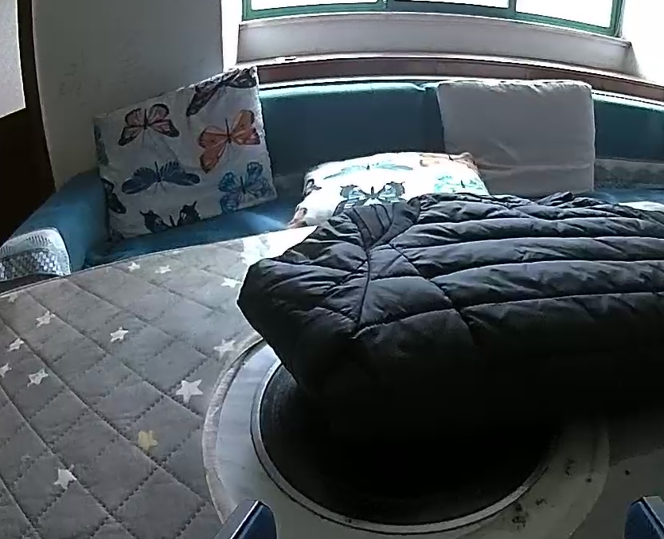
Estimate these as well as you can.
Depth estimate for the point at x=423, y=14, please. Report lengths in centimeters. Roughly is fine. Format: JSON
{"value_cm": 225}
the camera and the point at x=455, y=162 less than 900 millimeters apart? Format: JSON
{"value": false}
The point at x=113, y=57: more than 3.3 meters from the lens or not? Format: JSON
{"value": false}
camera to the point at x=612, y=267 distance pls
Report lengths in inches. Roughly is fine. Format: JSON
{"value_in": 13}
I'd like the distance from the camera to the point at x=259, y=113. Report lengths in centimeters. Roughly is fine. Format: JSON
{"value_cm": 164}
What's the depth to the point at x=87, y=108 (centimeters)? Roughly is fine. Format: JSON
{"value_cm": 167}
